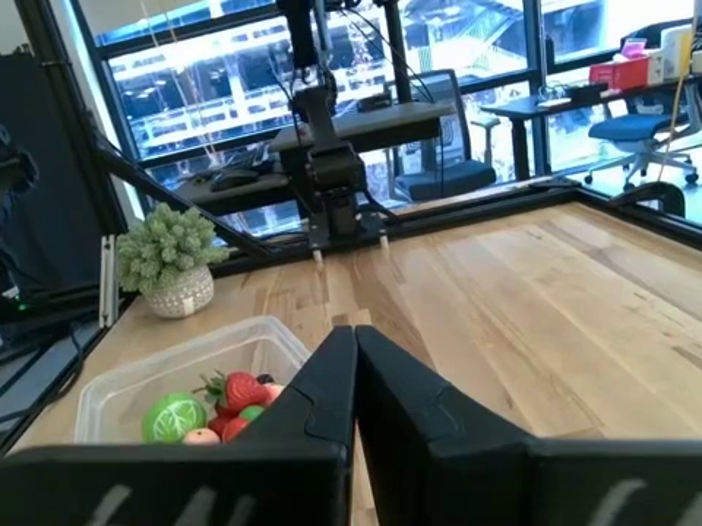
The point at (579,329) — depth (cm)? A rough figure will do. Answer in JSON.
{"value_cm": 44}
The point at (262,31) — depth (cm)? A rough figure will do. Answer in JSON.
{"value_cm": 257}
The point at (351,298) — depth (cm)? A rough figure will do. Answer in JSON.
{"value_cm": 58}
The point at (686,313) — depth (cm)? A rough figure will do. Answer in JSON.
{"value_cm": 43}
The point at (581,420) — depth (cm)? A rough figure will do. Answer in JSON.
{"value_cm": 34}
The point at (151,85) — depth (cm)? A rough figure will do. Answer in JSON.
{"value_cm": 265}
